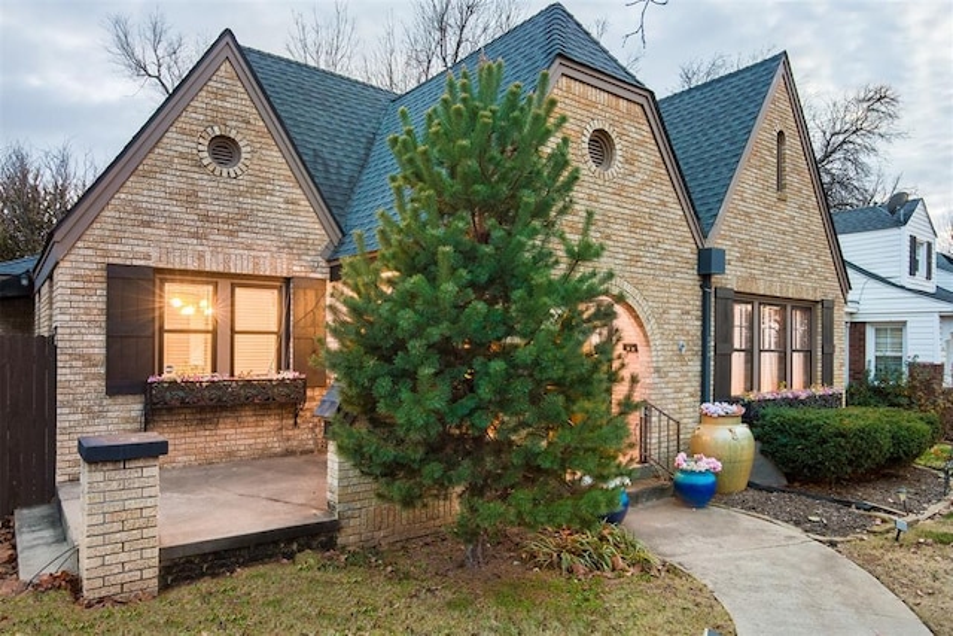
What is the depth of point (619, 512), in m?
6.096
